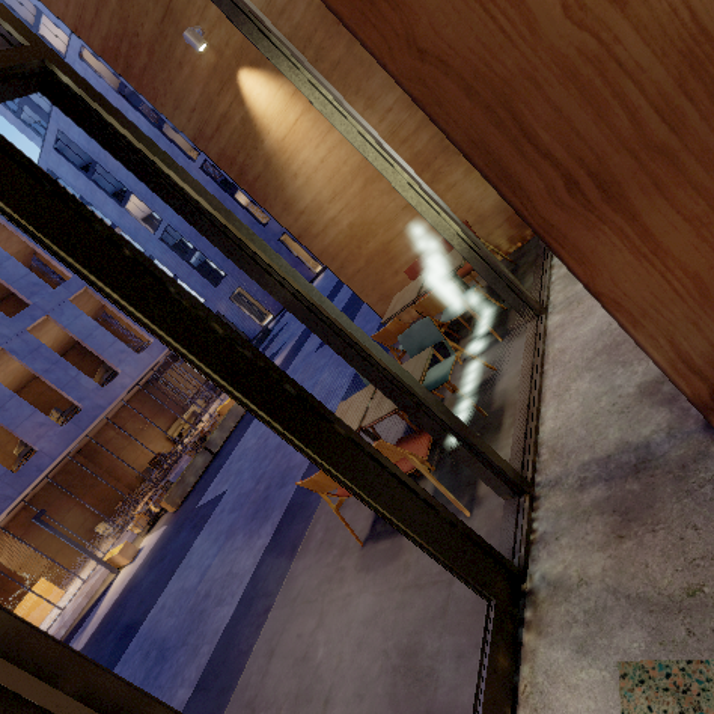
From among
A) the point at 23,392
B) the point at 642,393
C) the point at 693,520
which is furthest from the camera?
the point at 23,392

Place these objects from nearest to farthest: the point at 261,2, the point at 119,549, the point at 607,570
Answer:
1. the point at 607,570
2. the point at 261,2
3. the point at 119,549

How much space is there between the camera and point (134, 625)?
9.63 m

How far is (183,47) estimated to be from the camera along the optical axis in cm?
605

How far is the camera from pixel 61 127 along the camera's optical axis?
33267mm

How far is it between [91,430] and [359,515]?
60.0 feet

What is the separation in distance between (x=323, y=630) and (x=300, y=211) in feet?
17.6

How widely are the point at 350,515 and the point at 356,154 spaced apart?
14.6 ft

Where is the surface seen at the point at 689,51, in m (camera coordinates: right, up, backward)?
(1.06, 0.98, -1.48)

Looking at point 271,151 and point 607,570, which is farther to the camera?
point 271,151

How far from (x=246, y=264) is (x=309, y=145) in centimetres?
439

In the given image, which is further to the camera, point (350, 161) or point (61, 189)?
point (350, 161)

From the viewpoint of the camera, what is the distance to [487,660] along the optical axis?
2343 millimetres

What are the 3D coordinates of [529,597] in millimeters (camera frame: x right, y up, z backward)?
(925, -1280, -2626)

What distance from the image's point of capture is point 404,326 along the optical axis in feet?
17.2

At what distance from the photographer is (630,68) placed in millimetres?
1557

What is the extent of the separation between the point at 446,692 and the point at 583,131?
9.14 ft

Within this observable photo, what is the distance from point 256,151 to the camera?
6653mm

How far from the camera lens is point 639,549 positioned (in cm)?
232

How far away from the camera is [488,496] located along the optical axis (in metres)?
3.43

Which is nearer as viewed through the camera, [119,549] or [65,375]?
[119,549]

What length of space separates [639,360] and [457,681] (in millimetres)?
2221

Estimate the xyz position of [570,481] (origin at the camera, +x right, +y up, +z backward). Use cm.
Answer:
(129, -75, -294)
